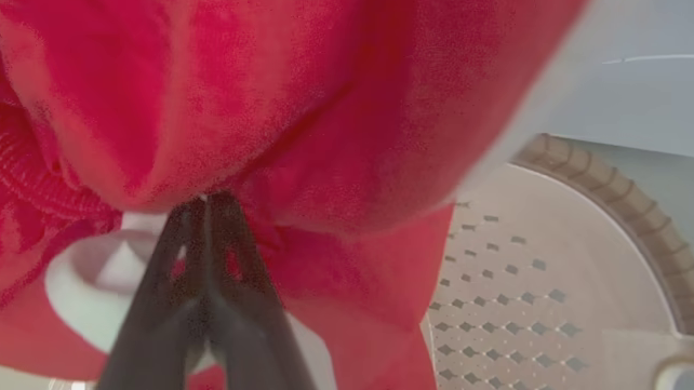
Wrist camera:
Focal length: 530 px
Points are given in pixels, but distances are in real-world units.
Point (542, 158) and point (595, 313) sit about seven centimetres from each other.
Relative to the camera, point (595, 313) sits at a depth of twenty-two centimetres.
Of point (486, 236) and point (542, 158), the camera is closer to point (542, 158).
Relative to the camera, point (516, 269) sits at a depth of twenty-four centimetres.
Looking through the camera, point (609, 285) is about twenty-one centimetres away.
